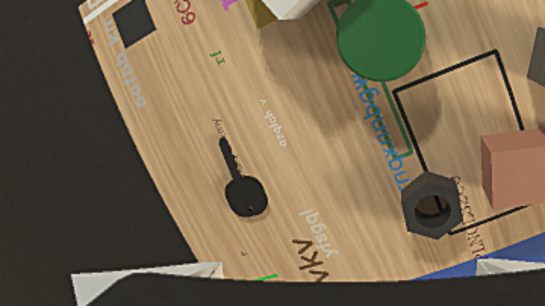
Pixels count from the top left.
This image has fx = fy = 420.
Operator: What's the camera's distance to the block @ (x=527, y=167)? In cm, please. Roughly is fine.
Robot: 18 cm
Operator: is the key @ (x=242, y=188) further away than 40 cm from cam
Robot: No
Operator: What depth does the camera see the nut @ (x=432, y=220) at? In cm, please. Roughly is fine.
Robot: 23 cm
